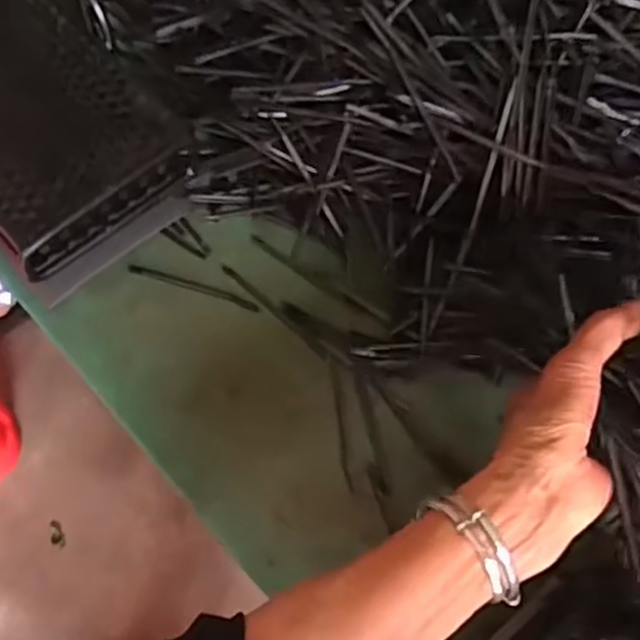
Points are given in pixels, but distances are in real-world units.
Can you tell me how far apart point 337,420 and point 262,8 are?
1.029ft

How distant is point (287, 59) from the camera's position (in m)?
0.597

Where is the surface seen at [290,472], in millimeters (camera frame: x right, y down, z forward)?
(-21, 109, 505)

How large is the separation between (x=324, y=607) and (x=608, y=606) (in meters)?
0.172

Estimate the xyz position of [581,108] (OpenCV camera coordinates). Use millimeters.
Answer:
(174, -139, 561)

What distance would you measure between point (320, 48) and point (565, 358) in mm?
313

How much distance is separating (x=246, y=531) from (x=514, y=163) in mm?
309

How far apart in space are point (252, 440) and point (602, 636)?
9.76 inches

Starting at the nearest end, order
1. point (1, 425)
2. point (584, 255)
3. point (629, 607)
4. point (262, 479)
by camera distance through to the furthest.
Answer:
point (629, 607)
point (262, 479)
point (584, 255)
point (1, 425)

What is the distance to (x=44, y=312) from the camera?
0.521 meters

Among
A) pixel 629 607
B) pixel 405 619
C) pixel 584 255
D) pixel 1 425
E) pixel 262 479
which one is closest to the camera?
pixel 405 619

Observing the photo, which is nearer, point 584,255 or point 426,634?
point 426,634

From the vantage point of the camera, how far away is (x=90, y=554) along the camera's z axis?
1.023 meters

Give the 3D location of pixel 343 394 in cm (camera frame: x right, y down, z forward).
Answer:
(1.6, 5.6, 53.5)

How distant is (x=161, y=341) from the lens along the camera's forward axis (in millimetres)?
541

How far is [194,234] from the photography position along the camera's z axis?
581mm

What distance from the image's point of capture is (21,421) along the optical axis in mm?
1082

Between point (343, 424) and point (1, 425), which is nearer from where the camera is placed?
point (343, 424)

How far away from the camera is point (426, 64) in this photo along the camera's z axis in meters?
0.572

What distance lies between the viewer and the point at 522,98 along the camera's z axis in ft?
1.792

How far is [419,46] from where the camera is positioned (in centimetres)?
57.6

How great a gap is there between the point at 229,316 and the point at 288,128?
5.81 inches
